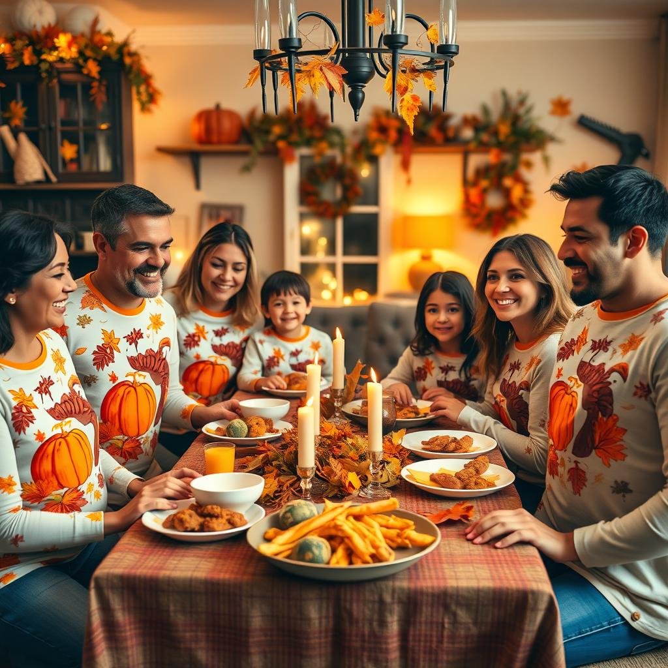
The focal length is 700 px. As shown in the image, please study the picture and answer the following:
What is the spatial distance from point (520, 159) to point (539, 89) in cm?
61

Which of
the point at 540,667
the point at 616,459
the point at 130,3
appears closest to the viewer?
the point at 540,667

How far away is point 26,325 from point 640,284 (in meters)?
1.36

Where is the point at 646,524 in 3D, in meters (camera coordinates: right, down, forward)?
(0.61, 0.37, 1.36)

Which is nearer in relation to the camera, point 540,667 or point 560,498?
point 540,667

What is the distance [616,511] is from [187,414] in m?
1.40

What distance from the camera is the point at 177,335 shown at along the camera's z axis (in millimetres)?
2576

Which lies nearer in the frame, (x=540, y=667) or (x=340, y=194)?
(x=540, y=667)

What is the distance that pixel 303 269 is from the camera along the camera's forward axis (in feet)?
20.2

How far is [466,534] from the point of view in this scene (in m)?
1.31

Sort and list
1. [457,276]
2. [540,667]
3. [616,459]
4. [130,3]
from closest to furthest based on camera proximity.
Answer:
1. [540,667]
2. [616,459]
3. [457,276]
4. [130,3]

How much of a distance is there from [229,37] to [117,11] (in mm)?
938

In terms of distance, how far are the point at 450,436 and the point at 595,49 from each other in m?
5.15

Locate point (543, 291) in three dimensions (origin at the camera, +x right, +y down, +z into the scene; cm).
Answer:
(65, -13, 217)

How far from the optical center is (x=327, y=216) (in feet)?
19.8

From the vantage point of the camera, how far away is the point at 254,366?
283 centimetres

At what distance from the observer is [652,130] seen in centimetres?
588

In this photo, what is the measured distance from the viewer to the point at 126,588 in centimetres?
115

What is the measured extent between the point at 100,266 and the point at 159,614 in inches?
51.9

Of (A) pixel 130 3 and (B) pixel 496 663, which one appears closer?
(B) pixel 496 663

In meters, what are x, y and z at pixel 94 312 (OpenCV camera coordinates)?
(-0.74, -0.07, 2.16)

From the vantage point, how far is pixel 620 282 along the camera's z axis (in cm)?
154

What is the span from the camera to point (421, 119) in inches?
227
